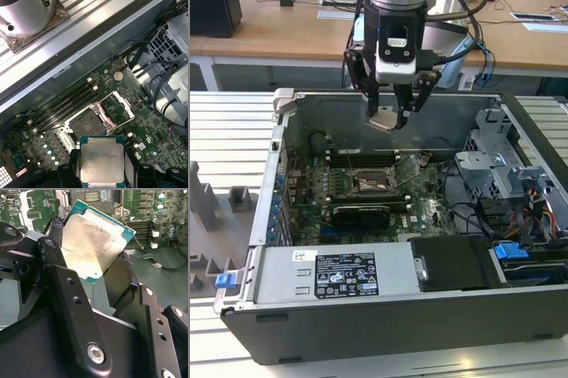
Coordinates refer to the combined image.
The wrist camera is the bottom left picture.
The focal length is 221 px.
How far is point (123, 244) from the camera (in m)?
0.144
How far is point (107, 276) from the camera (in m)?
0.152
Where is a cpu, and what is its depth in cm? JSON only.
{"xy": [94, 242], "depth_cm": 14.3}
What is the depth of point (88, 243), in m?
0.144
